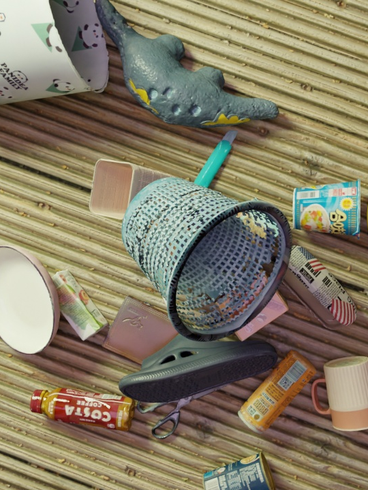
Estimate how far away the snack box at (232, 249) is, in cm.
106.3
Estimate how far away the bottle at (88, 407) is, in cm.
108.6
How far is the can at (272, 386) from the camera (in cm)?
106.8
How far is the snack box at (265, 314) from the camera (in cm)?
104.5
